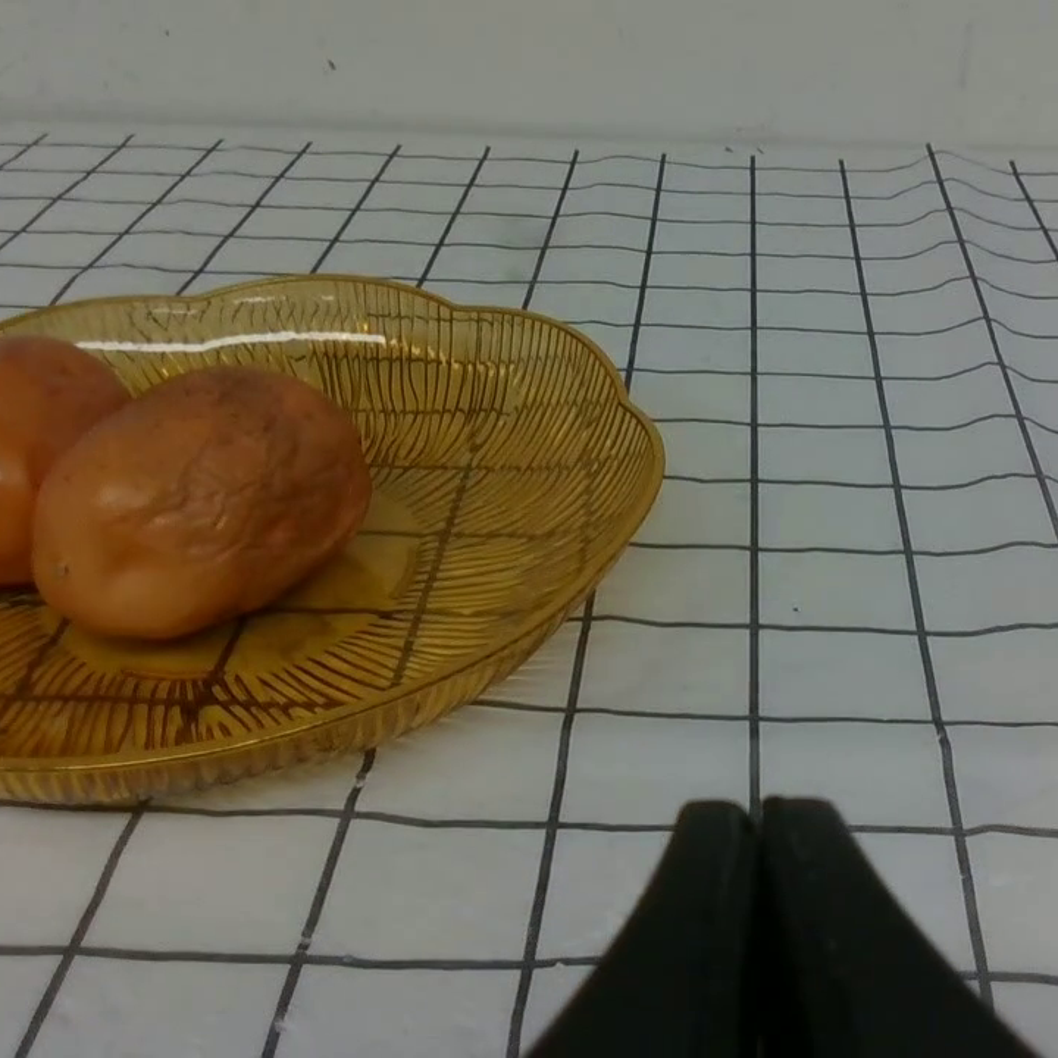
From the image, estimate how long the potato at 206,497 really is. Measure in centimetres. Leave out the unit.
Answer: 8.9
